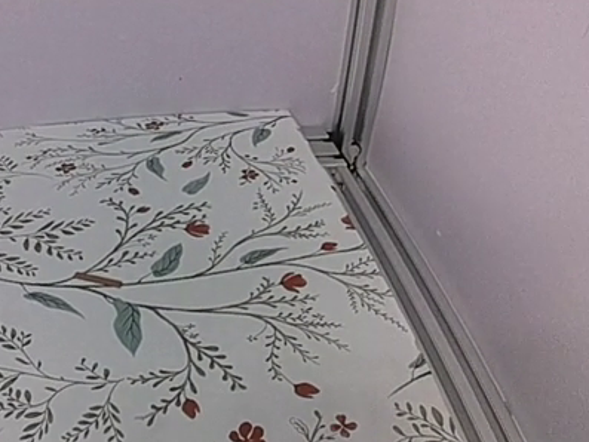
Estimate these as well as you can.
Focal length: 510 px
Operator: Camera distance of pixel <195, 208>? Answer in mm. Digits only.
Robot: 340
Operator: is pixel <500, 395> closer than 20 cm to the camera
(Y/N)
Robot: N
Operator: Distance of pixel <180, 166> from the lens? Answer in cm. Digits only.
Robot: 37.6
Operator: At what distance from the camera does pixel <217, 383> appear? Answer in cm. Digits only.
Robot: 23.5
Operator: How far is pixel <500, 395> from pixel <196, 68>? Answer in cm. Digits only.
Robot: 35.2
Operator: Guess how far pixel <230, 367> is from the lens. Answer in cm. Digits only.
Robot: 24.4
